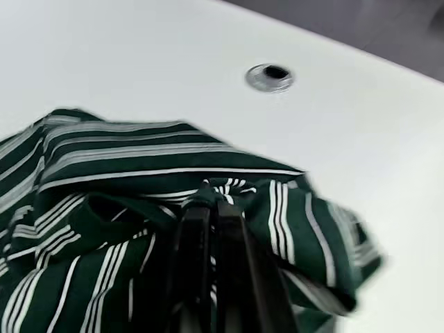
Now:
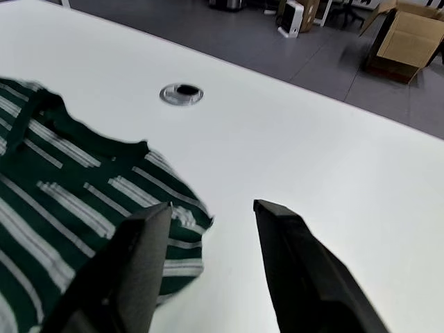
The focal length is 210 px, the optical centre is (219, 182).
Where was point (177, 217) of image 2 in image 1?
hidden
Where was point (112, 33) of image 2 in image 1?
out of view
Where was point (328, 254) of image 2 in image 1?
on the gripper
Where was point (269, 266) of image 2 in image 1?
on the gripper
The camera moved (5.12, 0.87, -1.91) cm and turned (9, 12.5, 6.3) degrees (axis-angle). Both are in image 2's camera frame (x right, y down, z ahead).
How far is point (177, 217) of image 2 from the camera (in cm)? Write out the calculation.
Match in image 1: hidden, so can't triangulate
Estimated depth ≈ 18.9 cm
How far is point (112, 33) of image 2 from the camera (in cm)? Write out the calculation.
Match in image 1: out of view, so can't triangulate
Estimated depth ≈ 46.3 cm
